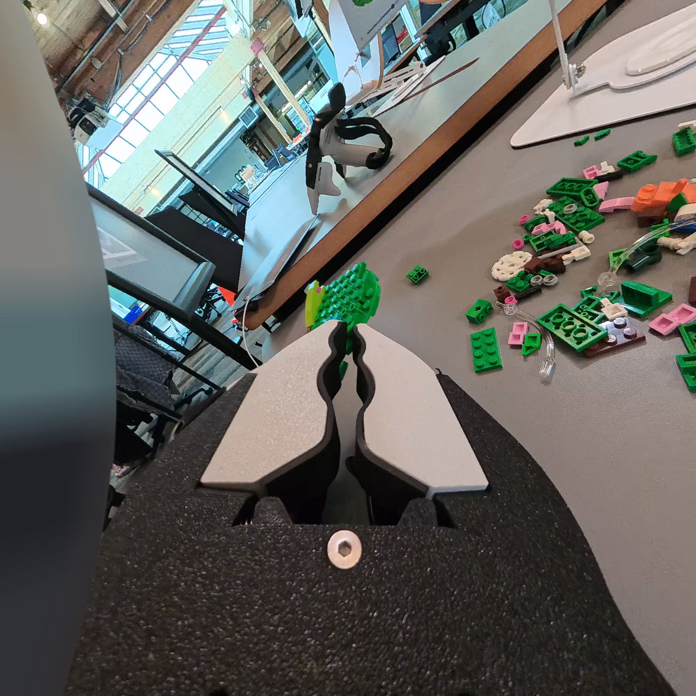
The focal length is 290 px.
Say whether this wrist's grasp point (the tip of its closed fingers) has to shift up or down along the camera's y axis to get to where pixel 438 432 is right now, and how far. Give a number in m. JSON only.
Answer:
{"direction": "down", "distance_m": 0.032}

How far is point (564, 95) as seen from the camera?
323 mm

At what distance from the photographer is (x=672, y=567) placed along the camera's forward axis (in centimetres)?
9.8

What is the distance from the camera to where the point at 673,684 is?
0.280 feet

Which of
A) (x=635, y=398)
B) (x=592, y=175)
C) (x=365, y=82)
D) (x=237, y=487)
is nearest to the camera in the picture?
(x=237, y=487)

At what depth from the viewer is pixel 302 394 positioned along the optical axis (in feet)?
0.283

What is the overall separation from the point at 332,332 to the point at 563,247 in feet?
0.616

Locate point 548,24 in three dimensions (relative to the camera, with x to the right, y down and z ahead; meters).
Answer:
(0.259, -0.418, 0.377)

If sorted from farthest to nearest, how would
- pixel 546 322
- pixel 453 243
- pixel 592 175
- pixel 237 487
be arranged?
pixel 453 243 → pixel 592 175 → pixel 546 322 → pixel 237 487

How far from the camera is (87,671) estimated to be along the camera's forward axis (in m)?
0.038

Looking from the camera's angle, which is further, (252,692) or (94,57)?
(94,57)

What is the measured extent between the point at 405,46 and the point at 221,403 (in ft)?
18.841

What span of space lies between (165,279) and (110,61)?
20.287 ft

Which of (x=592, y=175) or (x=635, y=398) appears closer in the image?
(x=635, y=398)

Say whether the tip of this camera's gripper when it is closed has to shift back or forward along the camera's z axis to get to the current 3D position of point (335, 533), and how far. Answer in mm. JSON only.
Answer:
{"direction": "back", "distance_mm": 92}

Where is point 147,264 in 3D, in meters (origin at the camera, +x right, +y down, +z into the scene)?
(-0.255, -0.107, 0.373)

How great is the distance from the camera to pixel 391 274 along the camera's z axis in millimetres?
338

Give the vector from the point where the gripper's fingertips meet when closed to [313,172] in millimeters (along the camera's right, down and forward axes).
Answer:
(-58, -282, 342)

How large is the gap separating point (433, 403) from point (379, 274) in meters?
0.292

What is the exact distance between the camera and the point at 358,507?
0.184 meters

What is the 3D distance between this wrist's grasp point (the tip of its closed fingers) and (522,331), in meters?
0.117

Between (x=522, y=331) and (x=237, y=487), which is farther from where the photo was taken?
(x=522, y=331)

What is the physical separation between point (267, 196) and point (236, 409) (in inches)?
79.24

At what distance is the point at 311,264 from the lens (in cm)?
43.4

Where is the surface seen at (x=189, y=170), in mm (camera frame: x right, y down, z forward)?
(-616, -690, 1134)

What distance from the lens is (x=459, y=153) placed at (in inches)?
17.00

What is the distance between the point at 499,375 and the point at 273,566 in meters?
0.168
